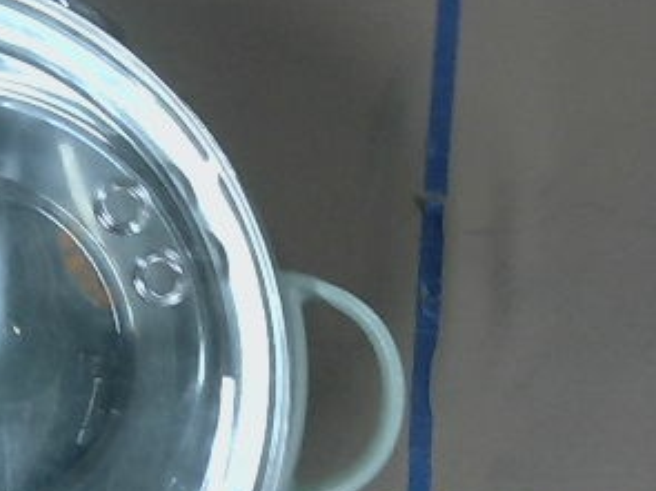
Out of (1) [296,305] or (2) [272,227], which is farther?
(2) [272,227]

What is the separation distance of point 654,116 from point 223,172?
21.5 centimetres

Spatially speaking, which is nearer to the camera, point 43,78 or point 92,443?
point 43,78

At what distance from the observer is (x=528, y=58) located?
42.0 cm

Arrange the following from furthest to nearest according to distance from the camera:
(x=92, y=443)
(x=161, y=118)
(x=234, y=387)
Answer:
(x=92, y=443) → (x=234, y=387) → (x=161, y=118)

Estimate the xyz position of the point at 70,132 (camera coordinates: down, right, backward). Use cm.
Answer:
(-3.4, -7.8, -31.1)

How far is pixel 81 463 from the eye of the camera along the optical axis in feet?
1.09

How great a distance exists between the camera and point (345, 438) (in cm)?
41.1

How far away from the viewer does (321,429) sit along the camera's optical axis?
1.348 ft

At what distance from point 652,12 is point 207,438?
0.25 meters

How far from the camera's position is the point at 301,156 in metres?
0.41

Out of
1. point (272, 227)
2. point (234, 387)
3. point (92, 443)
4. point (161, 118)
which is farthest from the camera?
point (272, 227)

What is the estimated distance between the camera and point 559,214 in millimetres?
420

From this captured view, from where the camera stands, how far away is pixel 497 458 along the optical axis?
417mm

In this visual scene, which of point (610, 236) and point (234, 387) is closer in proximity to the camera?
point (234, 387)

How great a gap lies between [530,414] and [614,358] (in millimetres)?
40

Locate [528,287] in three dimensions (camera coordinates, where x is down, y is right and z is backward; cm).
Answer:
(1.7, 7.9, -41.9)

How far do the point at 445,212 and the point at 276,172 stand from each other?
69mm

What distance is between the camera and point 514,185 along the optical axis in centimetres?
41.9

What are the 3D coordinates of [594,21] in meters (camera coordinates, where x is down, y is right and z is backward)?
(-0.088, 0.105, -0.423)

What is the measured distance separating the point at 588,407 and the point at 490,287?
6.3 centimetres

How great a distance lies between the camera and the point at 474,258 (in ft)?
1.37

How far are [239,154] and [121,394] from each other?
0.12 m
